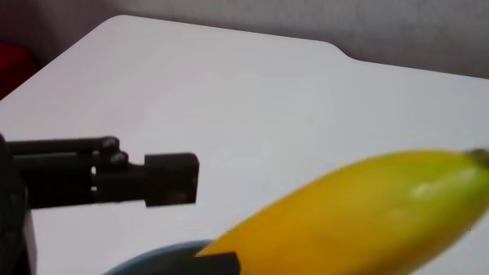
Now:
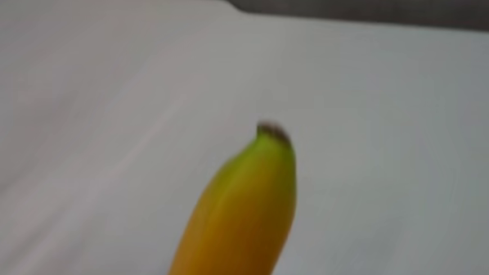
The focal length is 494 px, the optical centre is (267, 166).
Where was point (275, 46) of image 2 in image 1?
[389, 101]
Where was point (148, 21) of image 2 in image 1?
[254, 64]
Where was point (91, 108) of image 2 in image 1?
[203, 160]
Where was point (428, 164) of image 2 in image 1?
out of view
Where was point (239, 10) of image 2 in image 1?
[347, 55]
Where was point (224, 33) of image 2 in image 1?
[333, 82]
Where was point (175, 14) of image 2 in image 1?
[281, 57]
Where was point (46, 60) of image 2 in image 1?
[157, 103]
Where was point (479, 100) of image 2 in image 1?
out of view
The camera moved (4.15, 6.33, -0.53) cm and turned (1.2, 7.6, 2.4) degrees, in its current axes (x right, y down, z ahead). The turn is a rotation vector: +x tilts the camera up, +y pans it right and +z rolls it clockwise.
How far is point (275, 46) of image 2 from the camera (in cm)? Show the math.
In image 1: (389, 101)
Lens distortion: small
With the camera's turn undone = (389, 101) rotated by (-1.2, -7.6, -2.4) degrees = (319, 109)
Shift in y = 109 - 46 = 63 px
Pixels from centre = 109 - 166 = -57 px
Depth = (focal length * move down - pixels from centre * move ahead) / shift = (494 * 6.33 - (-57) * (-0.53)) / 63 = (3127.02 - 30.21) / 63 = 3096.81 / 63 = 49.2 cm
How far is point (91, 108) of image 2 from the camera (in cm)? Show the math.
In image 1: (203, 160)
Lens distortion: small
With the camera's turn undone = (203, 160) rotated by (-1.2, -7.6, -2.4) degrees = (135, 174)
Shift in y = 174 - 108 = 66 px
Pixels from centre = 174 - 166 = 8 px
Depth = (focal length * move down - pixels from centre * move ahead) / shift = (494 * 6.33 - 8 * (-0.53)) / 66 = (3127.02 - (-4.24)) / 66 = 3131.26 / 66 = 47.4 cm
